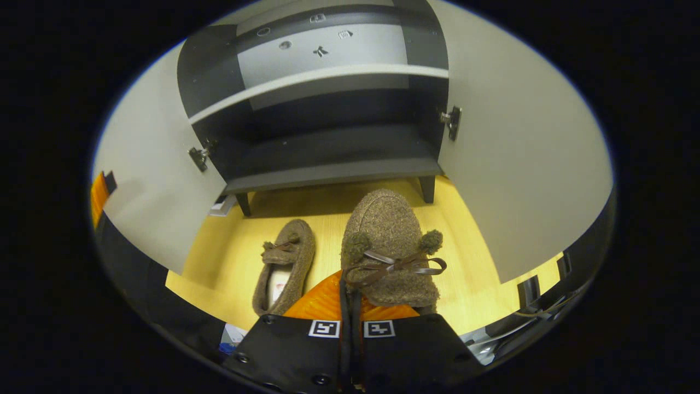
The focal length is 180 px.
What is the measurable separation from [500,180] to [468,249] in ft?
0.684

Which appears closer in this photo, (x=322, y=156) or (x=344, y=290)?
(x=344, y=290)

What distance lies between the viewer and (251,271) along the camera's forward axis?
0.285 metres

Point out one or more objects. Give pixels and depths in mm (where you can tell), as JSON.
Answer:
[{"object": "brown fuzzy slipper", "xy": [389, 241]}, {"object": "shoe cabinet", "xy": [328, 163], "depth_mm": 323}]

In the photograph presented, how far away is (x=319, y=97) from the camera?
40.4 cm

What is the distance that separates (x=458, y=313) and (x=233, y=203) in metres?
0.604

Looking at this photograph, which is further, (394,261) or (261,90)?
(261,90)

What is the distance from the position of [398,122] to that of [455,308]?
0.522m

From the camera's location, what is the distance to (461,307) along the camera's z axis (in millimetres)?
197

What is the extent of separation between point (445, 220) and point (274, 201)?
1.374 ft

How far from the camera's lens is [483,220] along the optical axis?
0.178m

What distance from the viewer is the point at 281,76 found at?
0.358 meters

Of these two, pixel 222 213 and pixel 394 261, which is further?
pixel 222 213

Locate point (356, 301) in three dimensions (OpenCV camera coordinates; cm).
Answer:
(0.3, 6.8, 8.9)

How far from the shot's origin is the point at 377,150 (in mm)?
341

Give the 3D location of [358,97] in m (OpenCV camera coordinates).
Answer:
(0.022, -0.326, 0.409)

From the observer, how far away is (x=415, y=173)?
0.285m

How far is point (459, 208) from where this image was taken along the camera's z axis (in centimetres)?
35.9
